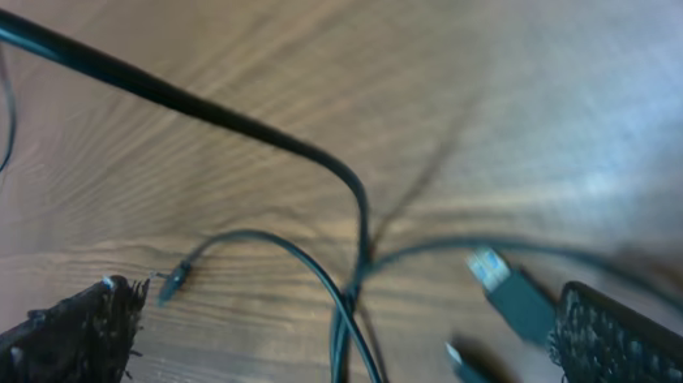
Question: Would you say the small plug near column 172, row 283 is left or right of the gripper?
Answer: left

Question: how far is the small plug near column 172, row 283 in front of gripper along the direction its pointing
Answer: 15.0 centimeters

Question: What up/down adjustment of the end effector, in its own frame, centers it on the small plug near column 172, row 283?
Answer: down 13.3 centimeters

